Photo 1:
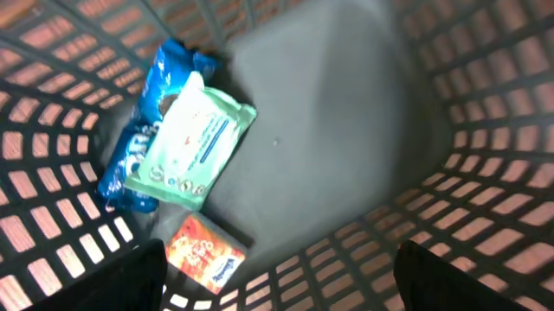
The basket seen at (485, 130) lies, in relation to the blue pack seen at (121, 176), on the right side of it in the image.
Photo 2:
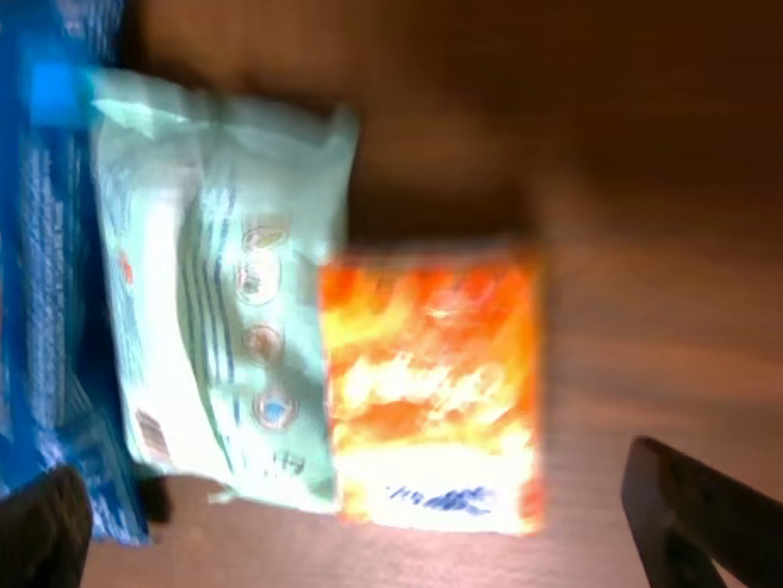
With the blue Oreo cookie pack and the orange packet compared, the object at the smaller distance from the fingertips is the orange packet.
